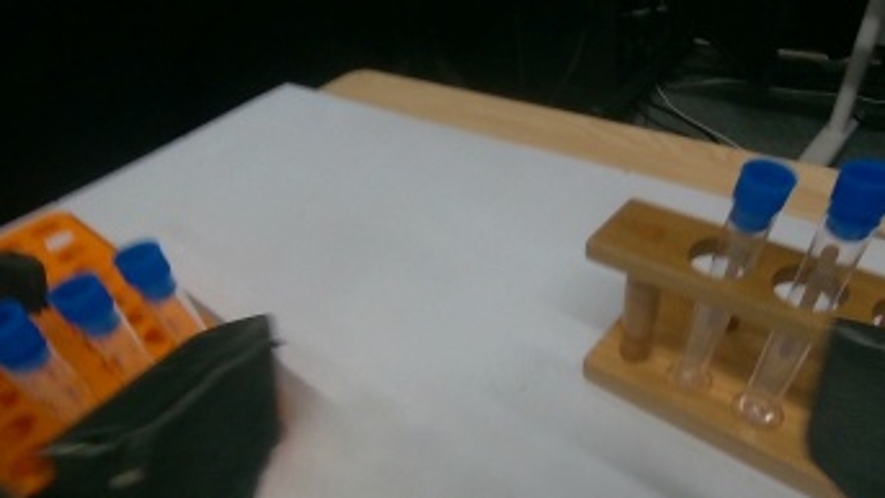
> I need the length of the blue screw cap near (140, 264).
Probably 21 millimetres.
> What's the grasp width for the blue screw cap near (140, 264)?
Something like 15 millimetres.
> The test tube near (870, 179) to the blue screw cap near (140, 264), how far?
It's about 233 millimetres.
